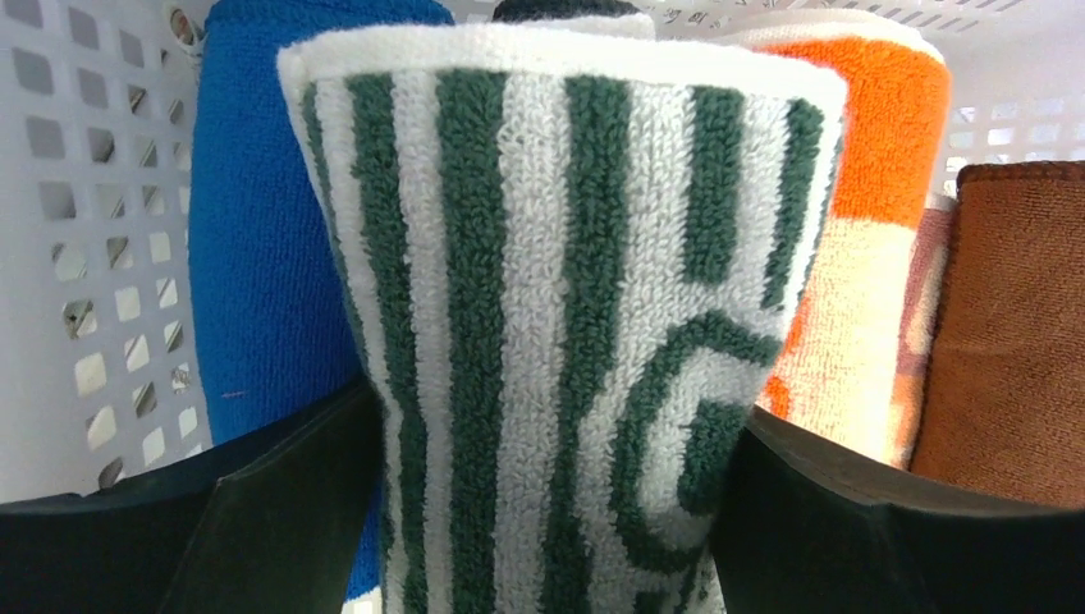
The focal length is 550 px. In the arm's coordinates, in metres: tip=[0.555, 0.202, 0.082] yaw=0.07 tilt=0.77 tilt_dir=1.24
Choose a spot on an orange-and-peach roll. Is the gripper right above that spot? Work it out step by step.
Orange-and-peach roll: pixel (870, 192)
Spot straight below the gripper: (535, 384)
Offset right in the picture ≈ 0.107 m
Offset up in the picture ≈ 0.053 m
Picture right, in the arm's axes = (cos(yaw), sin(yaw)) = (cos(0.07), sin(0.07)) = (0.998, 0.070)
Picture up, in the arm's axes = (-sin(yaw), cos(yaw)) = (-0.070, 0.998)
Move = offset right × picture right + offset up × picture up = 0.107 × (0.998, 0.070) + 0.053 × (-0.070, 0.998) = (0.103, 0.060) m
Target = tip + move = (0.555, 0.202) + (0.103, 0.060) = (0.658, 0.262) m
Distance to move = √(0.103² + 0.060²) = 0.119 m
Lined up (within 0.02 m)? 0.119 ≥ 0.02, so no
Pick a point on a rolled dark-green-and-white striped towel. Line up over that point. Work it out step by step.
Rolled dark-green-and-white striped towel: pixel (563, 320)
Spot straight below the gripper: (535, 384)
Offset right in the picture ≈ -0.017 m, after correcting for the viewing angle (in raw pixels, the point is right of the landing spot)
Offset up in the picture ≈ 0.029 m
Picture right, in the arm's axes = (cos(yaw), sin(yaw)) = (cos(0.07), sin(0.07)) = (0.998, 0.070)
Picture up, in the arm's axes = (-sin(yaw), cos(yaw)) = (-0.070, 0.998)
Move = offset right × picture right + offset up × picture up = -0.017 × (0.998, 0.070) + 0.029 × (-0.070, 0.998) = (-0.019, 0.028) m
Target = tip + move = (0.555, 0.202) + (-0.019, 0.028) = (0.536, 0.230) m
Distance to move = √((-0.019)² + 0.028²) = 0.034 m
Already lined up (within 0.02 m)? 0.034 ≥ 0.02, so no
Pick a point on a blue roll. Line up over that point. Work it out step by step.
Blue roll: pixel (256, 255)
Spot straight below the gripper: (535, 384)
Offset right in the picture ≈ -0.066 m
Offset up in the picture ≈ 0.036 m
Picture right, in the arm's axes = (cos(yaw), sin(yaw)) = (cos(0.07), sin(0.07)) = (0.998, 0.070)
Picture up, in the arm's axes = (-sin(yaw), cos(yaw)) = (-0.070, 0.998)
Move = offset right × picture right + offset up × picture up = -0.066 × (0.998, 0.070) + 0.036 × (-0.070, 0.998) = (-0.068, 0.031) m
Target = tip + move = (0.555, 0.202) + (-0.068, 0.031) = (0.487, 0.233) m
Distance to move = √((-0.068)² + 0.031²) = 0.075 m
Already lined up (within 0.02 m)? 0.075 ≥ 0.02, so no
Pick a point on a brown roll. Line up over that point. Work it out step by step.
Brown roll: pixel (1011, 333)
Spot straight below the gripper: (535, 384)
Offset right in the picture ≈ 0.183 m
Offset up in the picture ≈ 0.003 m
Picture right, in the arm's axes = (cos(yaw), sin(yaw)) = (cos(0.07), sin(0.07)) = (0.998, 0.070)
Picture up, in the arm's axes = (-sin(yaw), cos(yaw)) = (-0.070, 0.998)
Move = offset right × picture right + offset up × picture up = 0.183 × (0.998, 0.070) + 0.003 × (-0.070, 0.998) = (0.182, 0.016) m
Target = tip + move = (0.555, 0.202) + (0.182, 0.016) = (0.737, 0.218) m
Distance to move = √(0.182² + 0.016²) = 0.183 m
Already lined up (within 0.02 m)? 0.183 ≥ 0.02, so no
